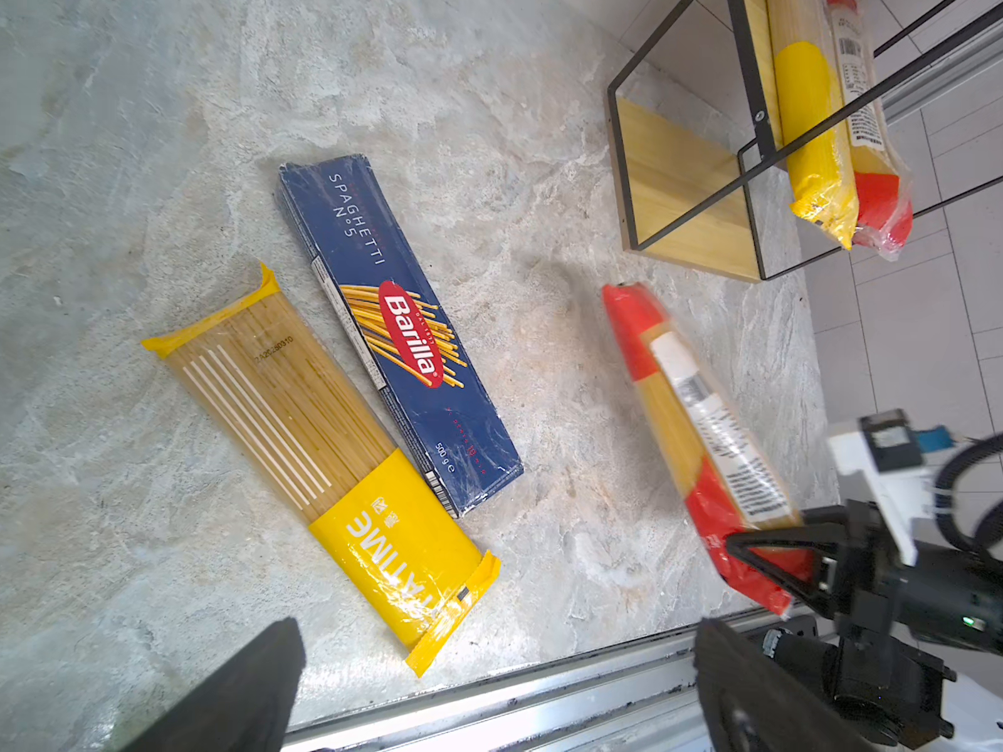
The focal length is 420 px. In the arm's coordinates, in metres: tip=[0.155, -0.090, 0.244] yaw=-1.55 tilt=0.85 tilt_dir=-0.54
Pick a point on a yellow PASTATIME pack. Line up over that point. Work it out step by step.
Yellow PASTATIME pack: pixel (390, 536)
Going straight down, the gripper lands at: (332, 541)
Offset right in the picture ≈ 0.037 m
Offset up in the picture ≈ 0.001 m
Picture right, in the arm's axes = (cos(yaw), sin(yaw)) = (cos(-1.55), sin(-1.55)) = (0.021, -1.000)
Picture up, in the arm's axes = (-sin(yaw), cos(yaw)) = (1.000, 0.021)
Move = offset right * picture right + offset up * picture up = 0.037 * (0.021, -1.000) + 0.001 * (1.000, 0.021) = (0.002, -0.037) m
Target = tip + move = (0.155, -0.090) + (0.002, -0.037) = (0.157, -0.127) m
Length of the move = sqrt(0.002^2 + (-0.037)^2) = 0.037 m
Lined up to begin with (within 0.02 m)? 0.037 >= 0.02, so no
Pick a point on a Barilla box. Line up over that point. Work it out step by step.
Barilla box: pixel (399, 327)
Going straight down, the gripper lands at: (332, 541)
Offset right in the picture ≈ 0.034 m
Offset up in the picture ≈ 0.142 m
Picture right, in the arm's axes = (cos(yaw), sin(yaw)) = (cos(-1.55), sin(-1.55)) = (0.021, -1.000)
Picture up, in the arm's axes = (-sin(yaw), cos(yaw)) = (1.000, 0.021)
Move = offset right * picture right + offset up * picture up = 0.034 * (0.021, -1.000) + 0.142 * (1.000, 0.021) = (0.143, -0.031) m
Target = tip + move = (0.155, -0.090) + (0.143, -0.031) = (0.298, -0.121) m
Length of the move = sqrt(0.143^2 + (-0.031)^2) = 0.146 m
Lined up to begin with (within 0.02 m)? 0.146 >= 0.02, so no
